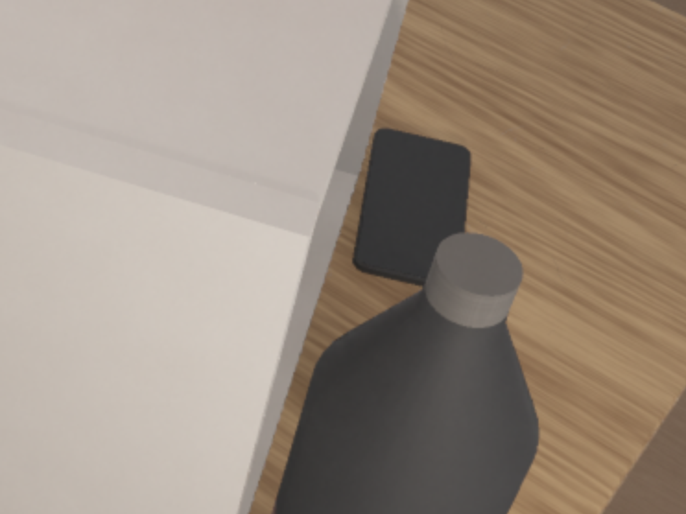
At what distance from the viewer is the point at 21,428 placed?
551mm

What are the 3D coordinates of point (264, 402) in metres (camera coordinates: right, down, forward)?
(-0.028, 0.052, 0.508)

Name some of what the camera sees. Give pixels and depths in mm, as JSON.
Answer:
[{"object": "phone", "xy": [410, 203], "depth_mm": 964}, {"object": "bottle", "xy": [401, 465], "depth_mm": 507}]

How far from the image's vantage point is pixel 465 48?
3.673 feet

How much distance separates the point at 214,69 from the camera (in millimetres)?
502

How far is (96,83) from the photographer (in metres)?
0.483

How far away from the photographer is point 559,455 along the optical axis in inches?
33.31

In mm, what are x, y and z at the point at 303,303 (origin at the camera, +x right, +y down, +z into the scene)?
(-24, 28, 866)

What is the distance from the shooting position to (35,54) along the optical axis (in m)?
0.488

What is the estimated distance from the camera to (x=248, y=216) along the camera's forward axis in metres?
0.451

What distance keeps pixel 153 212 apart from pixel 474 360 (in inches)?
4.89

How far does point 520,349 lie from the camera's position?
901mm
